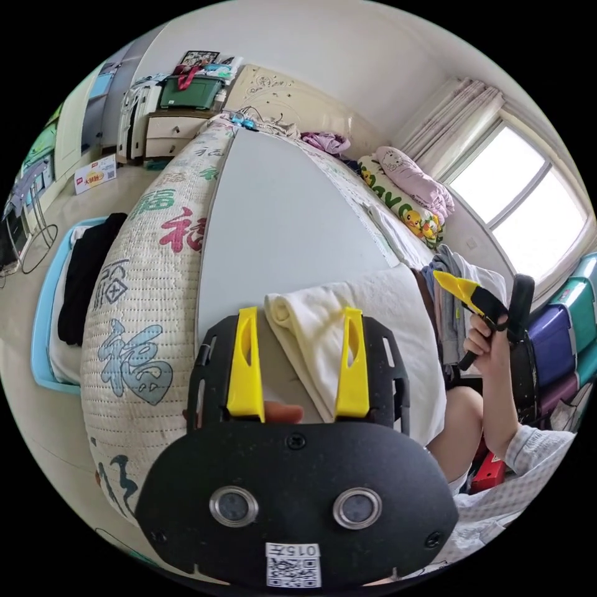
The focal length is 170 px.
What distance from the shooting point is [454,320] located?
0.410 m

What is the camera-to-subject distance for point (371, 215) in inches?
27.80

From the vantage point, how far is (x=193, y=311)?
18.5cm

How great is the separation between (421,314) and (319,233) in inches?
10.89

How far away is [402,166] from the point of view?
3.566ft

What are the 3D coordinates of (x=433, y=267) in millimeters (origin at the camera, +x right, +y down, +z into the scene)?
(489, -138, 527)

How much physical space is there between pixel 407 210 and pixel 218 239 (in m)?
1.444

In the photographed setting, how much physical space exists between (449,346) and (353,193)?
87.6 cm

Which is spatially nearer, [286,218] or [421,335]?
[421,335]

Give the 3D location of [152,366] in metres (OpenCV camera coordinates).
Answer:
(-0.151, 0.063, 0.132)

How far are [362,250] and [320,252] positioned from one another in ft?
0.570

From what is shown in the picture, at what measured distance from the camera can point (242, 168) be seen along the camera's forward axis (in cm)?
40.4

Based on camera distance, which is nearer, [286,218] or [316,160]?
[286,218]

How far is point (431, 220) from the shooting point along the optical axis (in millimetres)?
1094

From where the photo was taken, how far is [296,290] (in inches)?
10.27

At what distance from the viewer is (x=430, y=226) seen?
113.0 cm

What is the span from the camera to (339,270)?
1.128 feet

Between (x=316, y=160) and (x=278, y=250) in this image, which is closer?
(x=278, y=250)

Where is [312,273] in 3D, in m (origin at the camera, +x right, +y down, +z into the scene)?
(0.019, -0.053, 0.299)

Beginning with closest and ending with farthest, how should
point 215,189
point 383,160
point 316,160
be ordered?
point 215,189, point 316,160, point 383,160

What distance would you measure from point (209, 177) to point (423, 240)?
163.7 cm

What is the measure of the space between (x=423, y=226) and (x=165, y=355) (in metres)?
1.655

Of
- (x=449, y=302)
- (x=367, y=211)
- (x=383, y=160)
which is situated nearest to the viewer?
(x=449, y=302)
